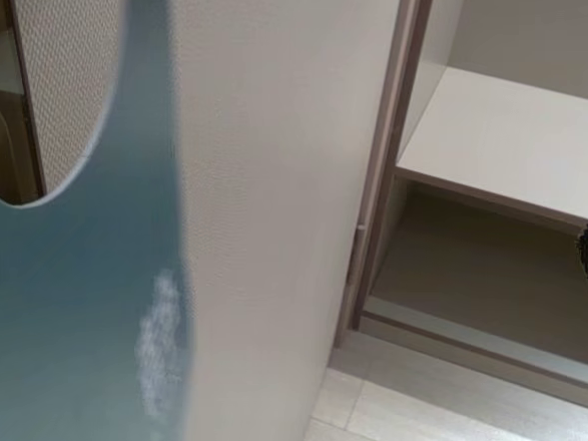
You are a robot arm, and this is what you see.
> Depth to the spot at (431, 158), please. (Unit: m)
1.084 meters
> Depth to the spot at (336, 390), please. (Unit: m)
1.163 meters
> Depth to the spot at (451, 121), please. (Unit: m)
1.155 meters
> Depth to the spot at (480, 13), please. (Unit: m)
1.195 meters
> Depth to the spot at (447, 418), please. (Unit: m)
1.150 meters
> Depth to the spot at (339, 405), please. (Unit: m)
1.143 meters
